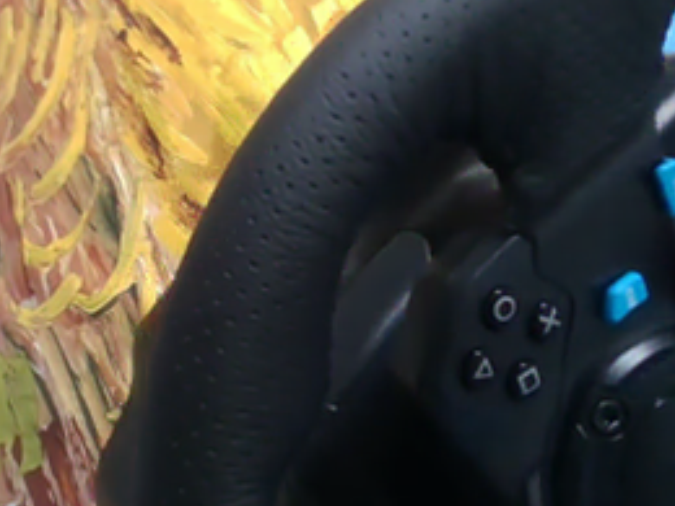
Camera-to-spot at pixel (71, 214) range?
It's about 571 millimeters away.
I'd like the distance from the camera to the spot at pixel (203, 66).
That's 593 millimeters.
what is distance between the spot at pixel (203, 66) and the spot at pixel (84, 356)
Just about 163 millimeters.
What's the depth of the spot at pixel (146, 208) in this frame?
Maybe 559 millimeters.
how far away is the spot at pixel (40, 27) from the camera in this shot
The camera is 638 millimeters from the spot at pixel (40, 27).
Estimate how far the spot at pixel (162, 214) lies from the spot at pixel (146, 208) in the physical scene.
Straight line: 9 millimeters.
